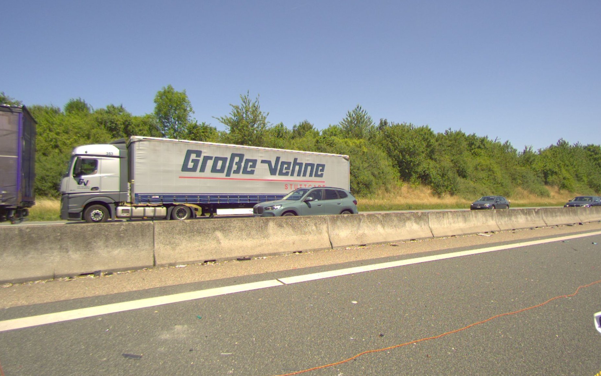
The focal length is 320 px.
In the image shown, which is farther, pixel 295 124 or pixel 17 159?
pixel 295 124

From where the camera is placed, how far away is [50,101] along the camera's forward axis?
34.6 meters

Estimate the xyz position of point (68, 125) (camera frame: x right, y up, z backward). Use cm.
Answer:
(-764, 198, -1050)

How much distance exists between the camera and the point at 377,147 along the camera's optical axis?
46.5 m

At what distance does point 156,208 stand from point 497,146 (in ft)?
214

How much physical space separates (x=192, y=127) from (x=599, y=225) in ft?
114

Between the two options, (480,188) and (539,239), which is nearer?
(539,239)

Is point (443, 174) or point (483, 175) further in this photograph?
point (483, 175)

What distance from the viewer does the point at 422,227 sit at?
1001 centimetres

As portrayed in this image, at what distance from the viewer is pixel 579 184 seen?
252 feet

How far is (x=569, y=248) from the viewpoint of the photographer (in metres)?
8.28

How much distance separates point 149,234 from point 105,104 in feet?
88.7

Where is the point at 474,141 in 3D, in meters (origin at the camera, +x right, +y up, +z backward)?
(38.29, 9.96, -70.97)

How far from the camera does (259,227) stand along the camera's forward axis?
701 centimetres

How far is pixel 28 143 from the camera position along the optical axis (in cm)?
996

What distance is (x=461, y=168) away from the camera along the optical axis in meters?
53.8

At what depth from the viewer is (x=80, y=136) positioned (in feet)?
35.1

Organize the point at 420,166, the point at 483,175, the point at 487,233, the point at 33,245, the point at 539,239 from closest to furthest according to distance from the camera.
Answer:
the point at 33,245
the point at 539,239
the point at 487,233
the point at 420,166
the point at 483,175

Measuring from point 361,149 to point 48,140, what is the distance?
118 ft

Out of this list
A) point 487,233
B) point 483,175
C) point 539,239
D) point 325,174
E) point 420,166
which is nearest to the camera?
point 539,239

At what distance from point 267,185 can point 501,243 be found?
12.8m

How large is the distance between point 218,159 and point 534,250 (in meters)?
14.4

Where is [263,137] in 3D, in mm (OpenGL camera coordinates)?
(-3886, 5035, -33547)
